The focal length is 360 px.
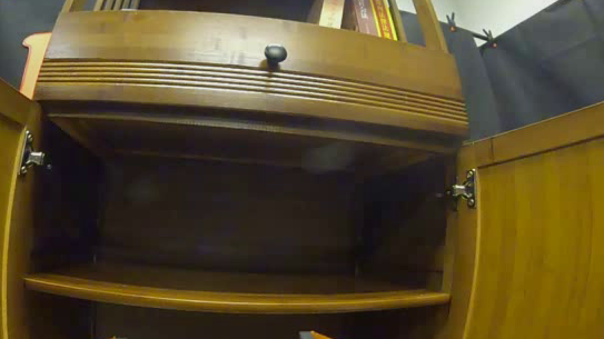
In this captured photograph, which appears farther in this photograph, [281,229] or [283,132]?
[281,229]

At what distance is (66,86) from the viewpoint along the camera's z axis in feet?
1.125

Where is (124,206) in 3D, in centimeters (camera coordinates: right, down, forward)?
(-35.1, 8.4, 63.9)

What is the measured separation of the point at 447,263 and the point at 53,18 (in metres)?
1.281

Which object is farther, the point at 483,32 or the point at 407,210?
the point at 483,32

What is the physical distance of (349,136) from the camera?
0.438m

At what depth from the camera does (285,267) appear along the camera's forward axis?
2.372 ft

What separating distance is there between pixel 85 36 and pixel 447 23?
1403 mm

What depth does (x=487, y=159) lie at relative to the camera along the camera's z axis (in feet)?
1.360

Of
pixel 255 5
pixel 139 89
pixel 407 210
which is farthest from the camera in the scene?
pixel 255 5

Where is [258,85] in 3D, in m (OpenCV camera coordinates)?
(-0.048, -0.114, 0.410)

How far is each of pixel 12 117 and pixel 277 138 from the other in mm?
317

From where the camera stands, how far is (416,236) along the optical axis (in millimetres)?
565

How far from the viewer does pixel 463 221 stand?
447 mm

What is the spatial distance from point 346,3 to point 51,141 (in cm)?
63.0

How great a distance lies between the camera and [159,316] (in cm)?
62.2

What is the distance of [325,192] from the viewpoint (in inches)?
30.40

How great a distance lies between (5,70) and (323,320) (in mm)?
1183

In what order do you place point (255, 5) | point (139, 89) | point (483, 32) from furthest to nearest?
point (483, 32)
point (255, 5)
point (139, 89)

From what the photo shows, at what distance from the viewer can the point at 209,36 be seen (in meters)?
0.416

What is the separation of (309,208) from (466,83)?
0.913 m

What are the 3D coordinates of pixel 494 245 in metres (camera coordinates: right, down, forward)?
(0.241, 0.098, 0.382)

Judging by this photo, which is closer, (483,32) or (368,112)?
(368,112)
